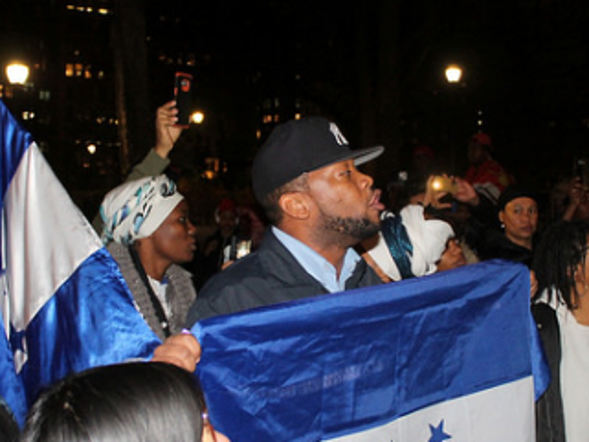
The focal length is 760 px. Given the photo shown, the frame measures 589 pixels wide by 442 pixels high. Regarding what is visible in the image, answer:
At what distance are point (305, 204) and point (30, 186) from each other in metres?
1.09

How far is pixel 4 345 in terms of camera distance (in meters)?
2.76

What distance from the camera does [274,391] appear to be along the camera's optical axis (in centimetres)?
265

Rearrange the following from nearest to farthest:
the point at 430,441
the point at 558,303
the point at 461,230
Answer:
the point at 430,441 → the point at 558,303 → the point at 461,230

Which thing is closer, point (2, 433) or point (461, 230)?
point (2, 433)

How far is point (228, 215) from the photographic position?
38.8ft

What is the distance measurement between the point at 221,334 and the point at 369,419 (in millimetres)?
722

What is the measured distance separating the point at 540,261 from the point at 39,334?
283 centimetres

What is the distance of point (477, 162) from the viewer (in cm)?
968

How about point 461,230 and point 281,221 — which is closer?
point 281,221

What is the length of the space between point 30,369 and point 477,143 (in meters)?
7.96

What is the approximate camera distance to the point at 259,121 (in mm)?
31595

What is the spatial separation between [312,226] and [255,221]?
6.55 m

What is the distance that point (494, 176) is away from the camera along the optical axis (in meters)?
9.05

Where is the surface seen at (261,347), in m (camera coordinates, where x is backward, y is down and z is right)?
(-2.61, 0.44, -0.11)

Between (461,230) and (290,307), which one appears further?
(461,230)

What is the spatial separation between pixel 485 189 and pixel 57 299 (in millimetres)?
5924

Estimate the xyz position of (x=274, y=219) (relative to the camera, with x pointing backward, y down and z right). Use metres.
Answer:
(-3.22, -0.01, -0.08)

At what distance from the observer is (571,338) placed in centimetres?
403

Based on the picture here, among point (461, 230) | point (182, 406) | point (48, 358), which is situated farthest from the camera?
point (461, 230)

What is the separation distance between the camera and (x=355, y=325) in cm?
282

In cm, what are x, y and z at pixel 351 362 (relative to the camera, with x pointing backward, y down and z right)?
(-282, 53, 21)

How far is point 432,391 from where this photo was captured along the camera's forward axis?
9.96 ft
